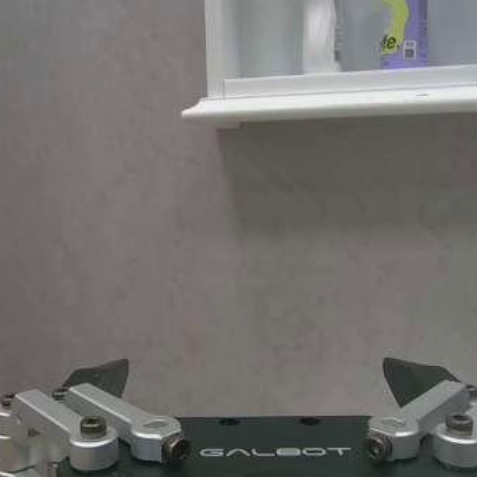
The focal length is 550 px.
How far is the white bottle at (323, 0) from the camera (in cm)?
55.0
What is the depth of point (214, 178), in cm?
65.7
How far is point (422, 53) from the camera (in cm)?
51.7
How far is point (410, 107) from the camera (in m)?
0.486
